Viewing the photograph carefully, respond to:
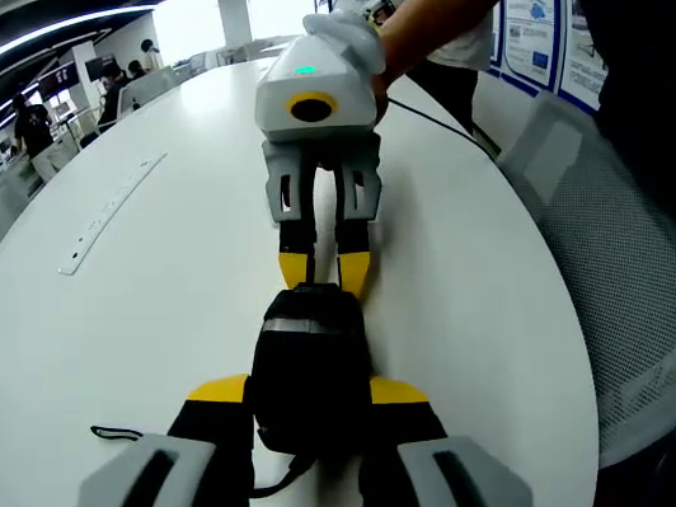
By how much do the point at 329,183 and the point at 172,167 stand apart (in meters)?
0.276

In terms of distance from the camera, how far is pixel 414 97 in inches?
23.23

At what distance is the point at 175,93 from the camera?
923 mm

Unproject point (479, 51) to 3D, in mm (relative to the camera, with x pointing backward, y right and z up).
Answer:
(-686, 549, 750)

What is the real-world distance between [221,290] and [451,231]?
0.727 feet

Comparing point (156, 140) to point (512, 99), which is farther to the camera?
point (512, 99)

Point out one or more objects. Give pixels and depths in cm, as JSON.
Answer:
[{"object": "case", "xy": [310, 372], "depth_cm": 8.9}]

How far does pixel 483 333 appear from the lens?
0.179 m

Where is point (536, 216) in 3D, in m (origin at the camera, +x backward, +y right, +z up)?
(-0.311, 0.292, 0.053)

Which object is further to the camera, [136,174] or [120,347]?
[136,174]

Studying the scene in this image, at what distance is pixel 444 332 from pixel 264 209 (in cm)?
21.2

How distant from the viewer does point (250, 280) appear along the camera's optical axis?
21.5 cm

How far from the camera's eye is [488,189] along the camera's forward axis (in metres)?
0.305

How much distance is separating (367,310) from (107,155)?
2.452ft

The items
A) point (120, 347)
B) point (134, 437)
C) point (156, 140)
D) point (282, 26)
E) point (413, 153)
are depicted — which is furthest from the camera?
point (282, 26)

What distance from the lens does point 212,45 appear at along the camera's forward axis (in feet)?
12.355

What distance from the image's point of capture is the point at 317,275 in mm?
219

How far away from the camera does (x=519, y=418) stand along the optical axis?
131mm
